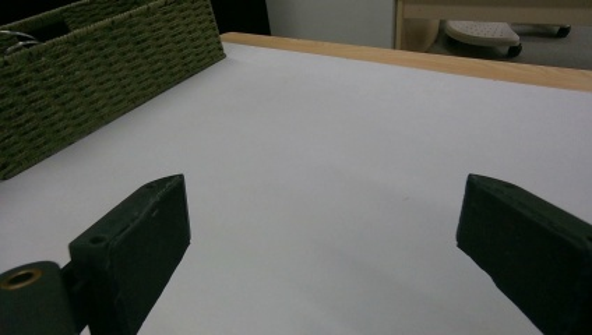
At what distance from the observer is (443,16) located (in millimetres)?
1287

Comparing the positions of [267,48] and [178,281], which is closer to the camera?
[178,281]

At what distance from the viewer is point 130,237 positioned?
68 mm

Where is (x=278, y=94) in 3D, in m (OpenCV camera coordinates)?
(-0.023, -0.100, 0.415)

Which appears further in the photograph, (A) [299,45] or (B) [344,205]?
(A) [299,45]

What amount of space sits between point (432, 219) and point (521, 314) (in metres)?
0.076

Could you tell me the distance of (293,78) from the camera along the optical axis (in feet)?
1.456

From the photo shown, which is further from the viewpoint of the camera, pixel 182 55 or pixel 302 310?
pixel 182 55

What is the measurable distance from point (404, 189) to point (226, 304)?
16.4 centimetres

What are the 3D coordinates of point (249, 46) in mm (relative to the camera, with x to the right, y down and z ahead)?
(-88, -231, 580)

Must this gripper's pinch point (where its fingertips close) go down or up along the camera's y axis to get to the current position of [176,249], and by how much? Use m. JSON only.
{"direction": "down", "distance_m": 0.017}

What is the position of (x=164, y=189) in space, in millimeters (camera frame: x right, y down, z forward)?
(-36, 6, 84)

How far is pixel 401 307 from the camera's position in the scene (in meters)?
0.184

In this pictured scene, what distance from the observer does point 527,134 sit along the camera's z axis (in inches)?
10.85

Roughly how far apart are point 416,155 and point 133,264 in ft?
0.855

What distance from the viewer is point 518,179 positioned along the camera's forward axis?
240 mm

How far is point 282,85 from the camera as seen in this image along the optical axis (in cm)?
43.2

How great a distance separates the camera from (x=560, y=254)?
0.059 meters

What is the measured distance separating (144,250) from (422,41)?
189.2cm

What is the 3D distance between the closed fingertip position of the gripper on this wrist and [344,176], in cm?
16.8

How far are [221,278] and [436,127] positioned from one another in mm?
246

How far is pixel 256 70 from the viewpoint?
19.28 inches

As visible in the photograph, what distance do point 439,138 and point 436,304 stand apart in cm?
16.5

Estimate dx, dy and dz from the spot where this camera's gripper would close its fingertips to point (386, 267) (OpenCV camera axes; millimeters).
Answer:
(53, 61, 93)

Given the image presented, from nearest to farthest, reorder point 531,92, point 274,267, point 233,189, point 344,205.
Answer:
point 274,267 → point 344,205 → point 233,189 → point 531,92

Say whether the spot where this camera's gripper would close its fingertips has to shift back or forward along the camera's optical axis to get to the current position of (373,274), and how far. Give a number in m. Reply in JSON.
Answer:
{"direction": "forward", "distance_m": 0.090}

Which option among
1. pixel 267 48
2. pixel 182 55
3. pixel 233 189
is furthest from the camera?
pixel 267 48
